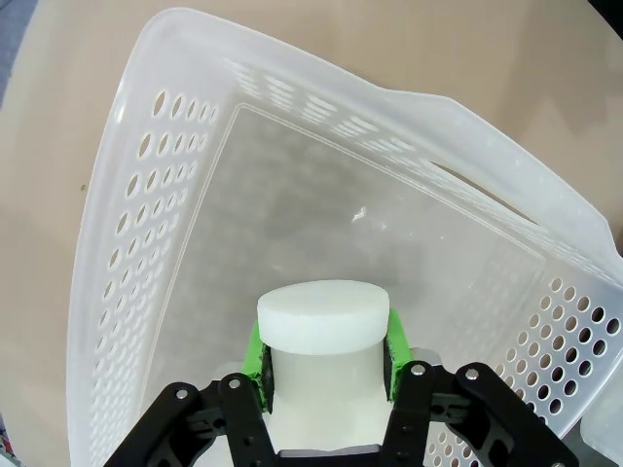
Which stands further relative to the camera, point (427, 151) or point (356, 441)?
point (356, 441)

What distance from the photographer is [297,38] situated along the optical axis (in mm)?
133

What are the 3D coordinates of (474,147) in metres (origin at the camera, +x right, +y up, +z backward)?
(0.037, 0.020, -0.072)

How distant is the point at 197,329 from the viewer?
17.2 cm

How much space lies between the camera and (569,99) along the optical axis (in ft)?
0.460

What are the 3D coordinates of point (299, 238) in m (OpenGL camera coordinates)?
(-0.005, 0.000, -0.159)

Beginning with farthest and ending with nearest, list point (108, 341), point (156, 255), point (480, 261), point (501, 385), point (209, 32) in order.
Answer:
1. point (480, 261)
2. point (156, 255)
3. point (108, 341)
4. point (501, 385)
5. point (209, 32)

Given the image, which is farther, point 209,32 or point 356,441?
point 356,441

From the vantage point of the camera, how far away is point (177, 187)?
0.426 ft

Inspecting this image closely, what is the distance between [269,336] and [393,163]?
0.087 m

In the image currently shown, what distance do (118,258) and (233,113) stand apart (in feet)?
0.247

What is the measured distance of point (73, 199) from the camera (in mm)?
150

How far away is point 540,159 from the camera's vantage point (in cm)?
15.0

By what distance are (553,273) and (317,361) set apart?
0.463 ft

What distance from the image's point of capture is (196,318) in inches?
6.68

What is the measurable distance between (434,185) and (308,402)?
0.104m

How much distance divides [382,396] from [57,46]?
0.725 ft

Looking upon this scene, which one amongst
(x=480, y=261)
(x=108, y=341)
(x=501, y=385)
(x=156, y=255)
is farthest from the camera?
(x=480, y=261)

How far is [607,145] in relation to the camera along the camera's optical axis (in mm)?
147

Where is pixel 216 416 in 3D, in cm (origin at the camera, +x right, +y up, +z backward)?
(-2.9, -5.4, -9.5)

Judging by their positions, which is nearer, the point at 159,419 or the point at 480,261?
the point at 159,419

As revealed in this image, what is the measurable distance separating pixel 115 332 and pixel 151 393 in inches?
3.35

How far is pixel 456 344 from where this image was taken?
181mm
